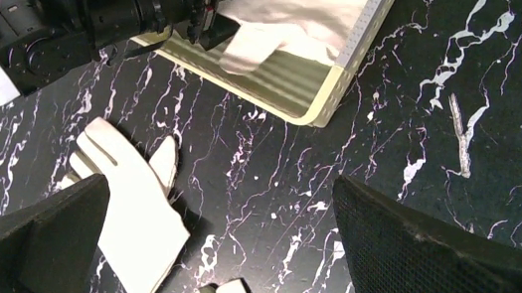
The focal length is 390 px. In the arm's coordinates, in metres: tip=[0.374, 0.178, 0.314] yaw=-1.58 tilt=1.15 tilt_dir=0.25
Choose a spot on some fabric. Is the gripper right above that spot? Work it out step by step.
Fabric: at (304, 18)
Where the gripper would land: (366, 205)
Offset right in the image ≈ -0.047 m
Offset up in the image ≈ 0.208 m
Image right, in the arm's axes = (cos(yaw), sin(yaw)) = (cos(-1.58), sin(-1.58)) = (-0.009, -1.000)
Image up, in the arm's axes = (-sin(yaw), cos(yaw)) = (1.000, -0.009)
Move = offset right × image right + offset up × image up = -0.047 × (-0.009, -1.000) + 0.208 × (1.000, -0.009) = (0.208, 0.045) m
Goal = tip + move = (0.374, 0.178) + (0.208, 0.045) = (0.582, 0.223) m
Distance to move = √(0.208² + 0.045²) = 0.213 m
Lined up (within 0.02 m)? 0.213 ≥ 0.02, so no
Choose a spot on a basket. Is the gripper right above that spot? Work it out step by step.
Basket: at (298, 89)
Where the gripper would land: (366, 205)
Offset right in the image ≈ -0.063 m
Offset up in the image ≈ 0.131 m
Image right, in the arm's axes = (cos(yaw), sin(yaw)) = (cos(-1.58), sin(-1.58)) = (-0.009, -1.000)
Image up, in the arm's axes = (-sin(yaw), cos(yaw)) = (1.000, -0.009)
Move = offset right × image right + offset up × image up = -0.063 × (-0.009, -1.000) + 0.131 × (1.000, -0.009) = (0.132, 0.062) m
Goal = tip + move = (0.374, 0.178) + (0.132, 0.062) = (0.506, 0.240) m
Distance to move = √(0.132² + 0.062²) = 0.146 m
Lined up (within 0.02 m)? 0.146 ≥ 0.02, so no
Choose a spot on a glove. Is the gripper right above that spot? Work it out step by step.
Glove: at (143, 235)
Where the gripper would land: (366, 205)
Offset right in the image ≈ -0.284 m
Offset up in the image ≈ -0.037 m
Image right, in the arm's axes = (cos(yaw), sin(yaw)) = (cos(-1.58), sin(-1.58)) = (-0.009, -1.000)
Image up, in the arm's axes = (-sin(yaw), cos(yaw)) = (1.000, -0.009)
Move = offset right × image right + offset up × image up = -0.284 × (-0.009, -1.000) + (-0.037) × (1.000, -0.009) = (-0.034, 0.284) m
Goal = tip + move = (0.374, 0.178) + (-0.034, 0.284) = (0.340, 0.462) m
Distance to move = √((-0.034)² + 0.284²) = 0.286 m
Lined up (within 0.02 m)? 0.286 ≥ 0.02, so no
